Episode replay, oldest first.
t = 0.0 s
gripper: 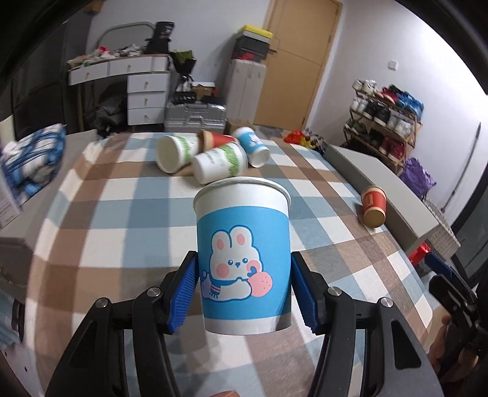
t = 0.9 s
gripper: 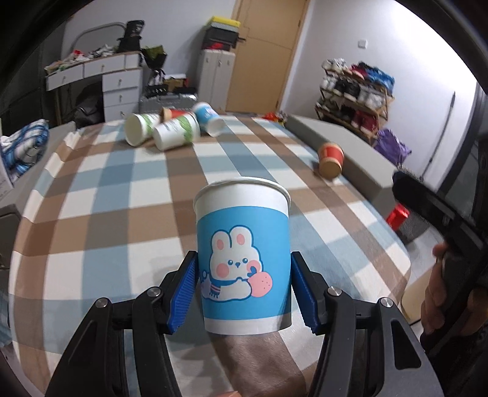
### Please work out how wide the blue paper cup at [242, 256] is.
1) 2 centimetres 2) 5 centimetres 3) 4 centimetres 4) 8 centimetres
2

